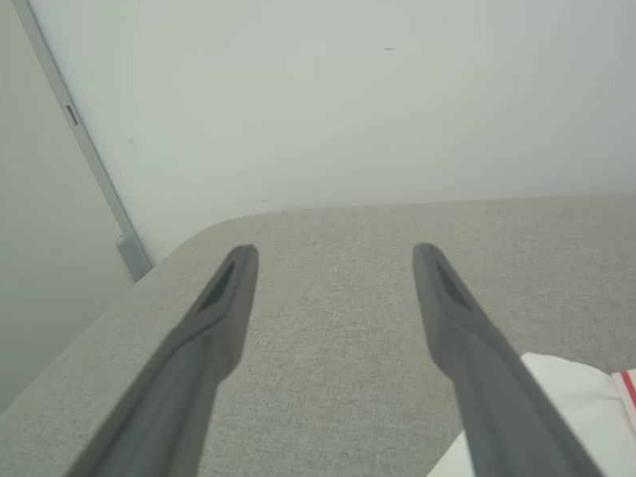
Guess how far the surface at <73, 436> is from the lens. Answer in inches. About 11.0 in from the camera.
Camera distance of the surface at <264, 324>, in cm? I'd estimate 32.2 cm.
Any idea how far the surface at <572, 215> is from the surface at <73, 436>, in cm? Just about 45.5 cm.
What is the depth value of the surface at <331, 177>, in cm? Depth: 69.7 cm.
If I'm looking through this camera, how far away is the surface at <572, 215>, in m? I'd estimate 0.364 m.
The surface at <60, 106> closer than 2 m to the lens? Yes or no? yes
